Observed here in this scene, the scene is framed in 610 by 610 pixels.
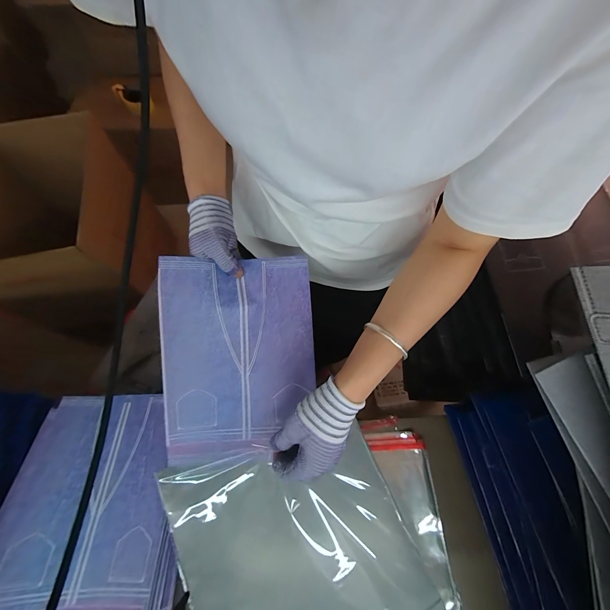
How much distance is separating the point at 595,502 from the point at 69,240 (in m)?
1.816

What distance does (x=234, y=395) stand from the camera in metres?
0.379

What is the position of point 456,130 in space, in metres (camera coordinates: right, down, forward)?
(0.102, -0.117, 0.178)

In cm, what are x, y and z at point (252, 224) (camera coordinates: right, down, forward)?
(-8.7, -13.2, 43.9)

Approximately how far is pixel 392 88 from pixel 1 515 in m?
0.666

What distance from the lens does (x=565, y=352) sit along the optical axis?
0.301m

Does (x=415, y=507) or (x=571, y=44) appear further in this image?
(x=415, y=507)

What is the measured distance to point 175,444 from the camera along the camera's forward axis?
1.195 ft

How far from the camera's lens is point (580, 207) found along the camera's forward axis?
22.3 cm

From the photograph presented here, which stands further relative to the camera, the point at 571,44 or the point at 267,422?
the point at 267,422

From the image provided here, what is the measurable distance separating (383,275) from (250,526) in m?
0.417

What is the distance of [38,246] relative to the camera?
1.160 metres

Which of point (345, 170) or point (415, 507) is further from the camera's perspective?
point (415, 507)

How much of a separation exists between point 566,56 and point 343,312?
0.673m

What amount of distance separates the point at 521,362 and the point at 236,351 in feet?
1.351

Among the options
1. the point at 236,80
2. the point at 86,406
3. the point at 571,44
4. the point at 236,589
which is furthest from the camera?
the point at 86,406

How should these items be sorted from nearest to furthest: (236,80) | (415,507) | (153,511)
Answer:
(236,80)
(153,511)
(415,507)

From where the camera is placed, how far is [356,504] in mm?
376

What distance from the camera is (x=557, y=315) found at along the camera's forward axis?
1.321 ft

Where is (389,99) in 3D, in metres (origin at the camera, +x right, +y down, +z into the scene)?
(0.056, -0.137, 0.176)

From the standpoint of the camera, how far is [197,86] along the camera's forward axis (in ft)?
0.713

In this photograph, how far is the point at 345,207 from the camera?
0.932 feet

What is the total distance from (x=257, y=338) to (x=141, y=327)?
1.969ft
